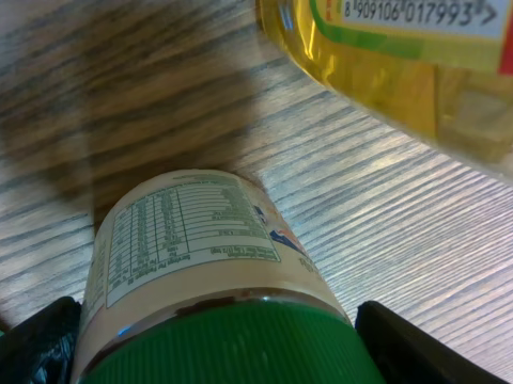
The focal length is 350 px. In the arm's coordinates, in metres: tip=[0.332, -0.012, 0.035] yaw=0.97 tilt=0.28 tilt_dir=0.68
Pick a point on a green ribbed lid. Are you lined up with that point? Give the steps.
Green ribbed lid: at (246, 341)
Going straight down, the gripper lands at: (201, 232)
Gap right in the image ≈ -0.004 m
Gap up in the image ≈ 0.025 m, ignoring height (the point only appears below the landing spot because of the viewpoint)
Image right, in the arm's axes = (cos(yaw), sin(yaw)) = (cos(0.97), sin(0.97)) = (0.565, 0.825)
Image up, in the arm's axes = (-sin(yaw), cos(yaw)) = (-0.825, 0.565)
Move = gap right × image right + gap up × image up = -0.004 × (0.565, 0.825) + 0.025 × (-0.825, 0.565) = (-0.023, 0.011) m
Goal = tip + move = (0.332, -0.012) + (-0.023, 0.011) = (0.309, -0.001) m
Distance to move = √((-0.023)² + 0.011²) = 0.025 m
Lined up (within 0.02 m)? 0.025 ≥ 0.02, so no
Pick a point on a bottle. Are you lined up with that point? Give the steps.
Bottle: at (454, 67)
Going straight down, the gripper lands at: (201, 232)
Gap right in the image ≈ 0.022 m
Gap up in the image ≈ 0.069 m
Image right, in the arm's axes = (cos(yaw), sin(yaw)) = (cos(0.97), sin(0.97)) = (0.565, 0.825)
Image up, in the arm's axes = (-sin(yaw), cos(yaw)) = (-0.825, 0.565)
Move = gap right × image right + gap up × image up = 0.022 × (0.565, 0.825) + 0.069 × (-0.825, 0.565) = (-0.044, 0.057) m
Goal = tip + move = (0.332, -0.012) + (-0.044, 0.057) = (0.288, 0.045) m
Distance to move = √((-0.044)² + 0.057²) = 0.072 m
Lined up (within 0.02 m)? 0.072 ≥ 0.02, so no
